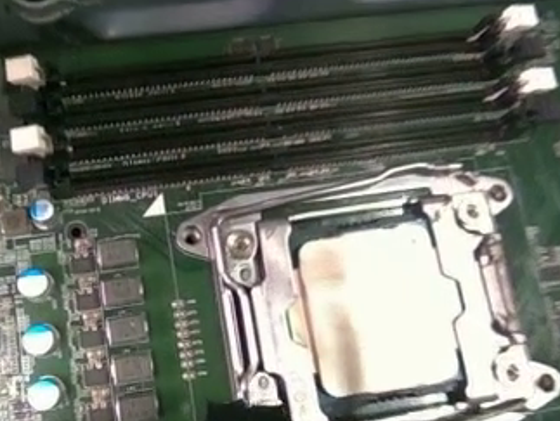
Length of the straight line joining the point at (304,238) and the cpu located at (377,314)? My estimate is 2.9 centimetres.
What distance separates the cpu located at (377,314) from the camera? I'd estimate 19.7 centimetres.
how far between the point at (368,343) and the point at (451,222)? They're about 4.4 centimetres apart.
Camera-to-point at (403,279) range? About 20.0 centimetres.
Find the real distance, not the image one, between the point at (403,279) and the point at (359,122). 5.0 centimetres or so.
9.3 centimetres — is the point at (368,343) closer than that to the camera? No
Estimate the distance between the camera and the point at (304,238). Looks like 20.0 centimetres.
